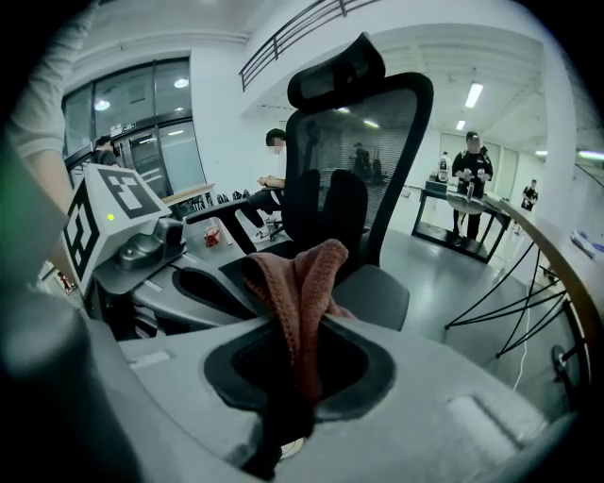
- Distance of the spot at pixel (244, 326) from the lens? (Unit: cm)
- 7.3 centimetres
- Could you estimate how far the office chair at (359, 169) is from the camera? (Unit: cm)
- 31.7 centimetres
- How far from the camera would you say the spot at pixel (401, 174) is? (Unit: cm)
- 24.1 centimetres
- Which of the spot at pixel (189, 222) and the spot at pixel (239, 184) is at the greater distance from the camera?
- the spot at pixel (239, 184)
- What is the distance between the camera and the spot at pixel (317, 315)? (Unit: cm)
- 8.6 centimetres
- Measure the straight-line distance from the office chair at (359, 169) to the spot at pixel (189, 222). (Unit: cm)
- 53.8 centimetres
